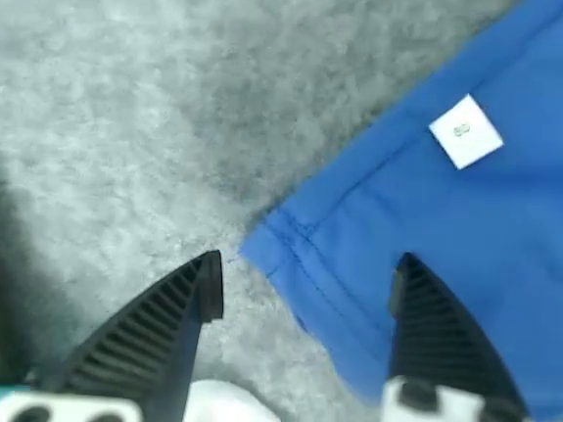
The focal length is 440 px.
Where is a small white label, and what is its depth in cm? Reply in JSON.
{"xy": [463, 130], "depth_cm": 13.2}
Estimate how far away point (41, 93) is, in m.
0.14
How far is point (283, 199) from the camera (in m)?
0.14
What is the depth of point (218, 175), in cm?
14.2
